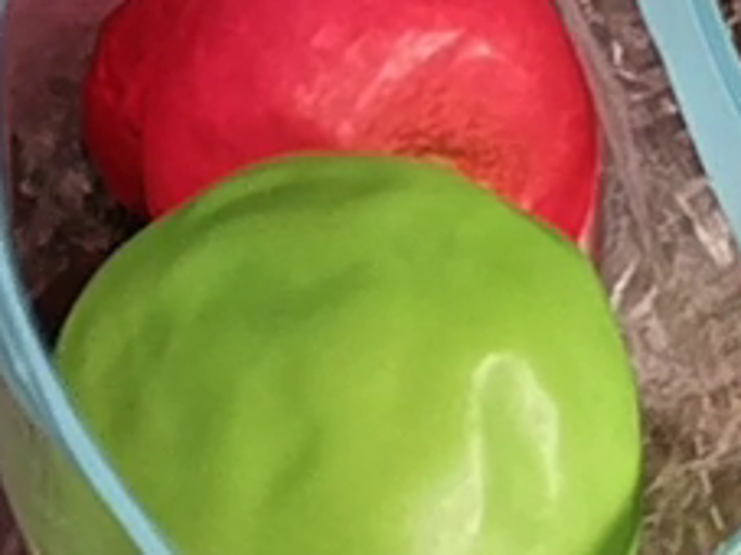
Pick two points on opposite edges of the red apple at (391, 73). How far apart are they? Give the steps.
Physical size ~ 6.6 cm
Edge pixels: (165, 60), (588, 86)
Size in the image = sqrt((588 - 165)**2 + (86 - 60)**2) = 424 px
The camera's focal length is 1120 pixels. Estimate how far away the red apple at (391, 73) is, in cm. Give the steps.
Depth = focal length * physical size / size in the image = 1120 * 6.6 / 424 = 17.4 cm
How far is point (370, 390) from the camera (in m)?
0.11
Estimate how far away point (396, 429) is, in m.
0.11
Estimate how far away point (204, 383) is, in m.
0.11
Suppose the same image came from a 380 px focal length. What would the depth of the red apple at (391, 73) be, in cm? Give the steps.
Depth = focal length * physical size / size in the image = 380 * 6.6 / 424 = 5.9 cm
